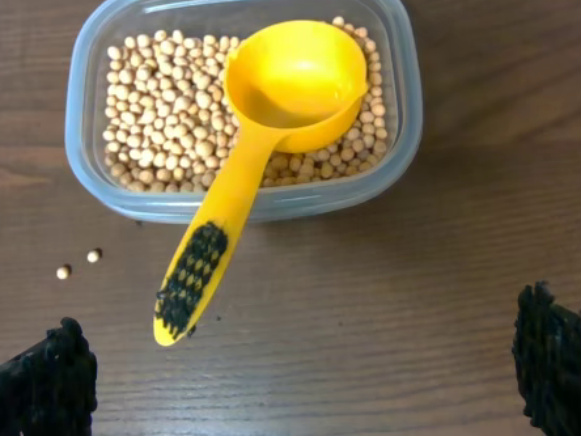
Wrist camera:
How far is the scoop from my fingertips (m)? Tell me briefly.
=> Around 0.157 m to the scoop.
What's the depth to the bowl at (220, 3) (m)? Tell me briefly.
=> Approximately 0.212 m.
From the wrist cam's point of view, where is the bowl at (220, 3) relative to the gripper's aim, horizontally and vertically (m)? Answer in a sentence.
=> It needs 0.035 m to the left and 0.072 m up.
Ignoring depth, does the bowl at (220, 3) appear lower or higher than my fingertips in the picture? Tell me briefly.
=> In the picture, the bowl at (220, 3) appears higher than the fingertips.
